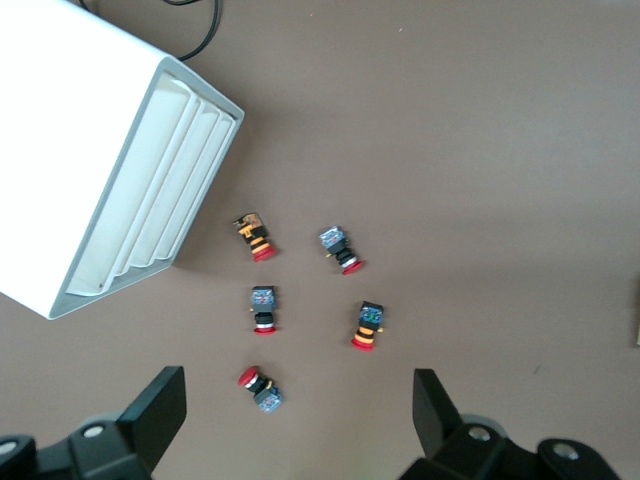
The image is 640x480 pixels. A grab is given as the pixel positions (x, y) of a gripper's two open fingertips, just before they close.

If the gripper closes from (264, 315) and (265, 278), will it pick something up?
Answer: No

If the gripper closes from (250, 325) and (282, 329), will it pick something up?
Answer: Yes

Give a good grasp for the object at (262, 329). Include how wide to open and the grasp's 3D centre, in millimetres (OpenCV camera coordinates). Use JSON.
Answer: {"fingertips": [[250, 308], [281, 308]], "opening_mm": 53, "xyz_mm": [-97, 108, 653]}

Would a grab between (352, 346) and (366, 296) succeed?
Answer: Yes

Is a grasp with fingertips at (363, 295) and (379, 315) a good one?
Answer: No

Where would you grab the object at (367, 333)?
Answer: [[351, 319], [383, 327]]

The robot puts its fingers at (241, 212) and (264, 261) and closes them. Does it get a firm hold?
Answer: Yes

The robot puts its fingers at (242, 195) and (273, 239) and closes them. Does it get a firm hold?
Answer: No

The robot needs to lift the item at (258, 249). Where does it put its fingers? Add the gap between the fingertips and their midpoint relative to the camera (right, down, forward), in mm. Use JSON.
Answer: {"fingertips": [[242, 213], [272, 257]], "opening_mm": 87, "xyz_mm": [-107, -14, 634]}

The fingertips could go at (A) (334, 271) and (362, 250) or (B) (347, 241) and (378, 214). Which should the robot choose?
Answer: A

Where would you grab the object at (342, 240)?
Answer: [[327, 257], [353, 241]]

